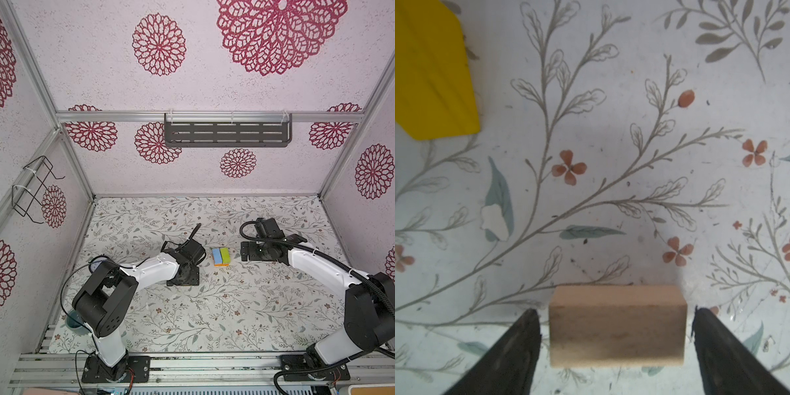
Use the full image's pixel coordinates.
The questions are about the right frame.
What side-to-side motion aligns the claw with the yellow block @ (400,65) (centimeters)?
Estimate: 6.9 cm left.
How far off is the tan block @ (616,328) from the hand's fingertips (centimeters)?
The gap is 0.2 cm.
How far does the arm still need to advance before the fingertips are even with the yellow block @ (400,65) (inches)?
Estimated 0.8 in.
